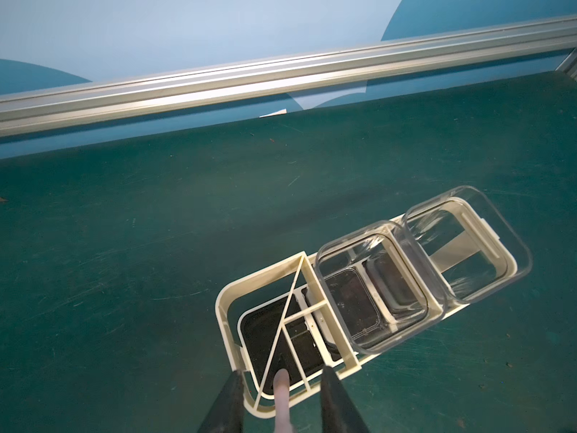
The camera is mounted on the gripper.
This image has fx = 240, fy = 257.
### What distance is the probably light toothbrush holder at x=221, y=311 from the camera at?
160 mm

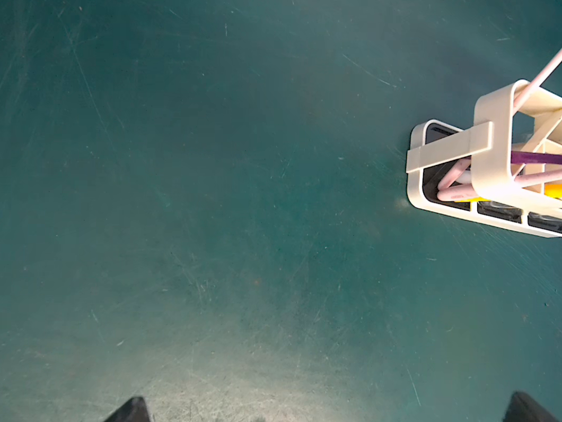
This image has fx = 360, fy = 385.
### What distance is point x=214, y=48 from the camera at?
281 mm

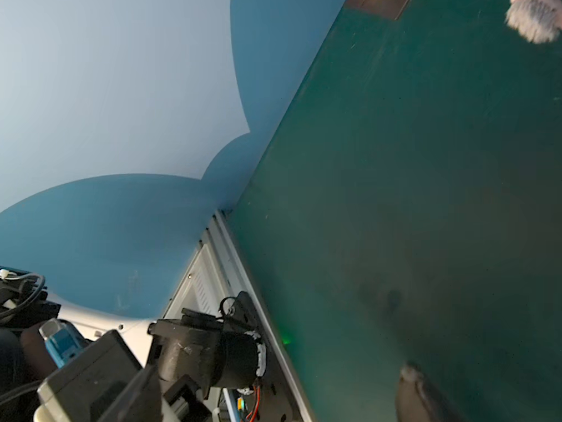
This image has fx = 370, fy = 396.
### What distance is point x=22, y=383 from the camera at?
205 mm

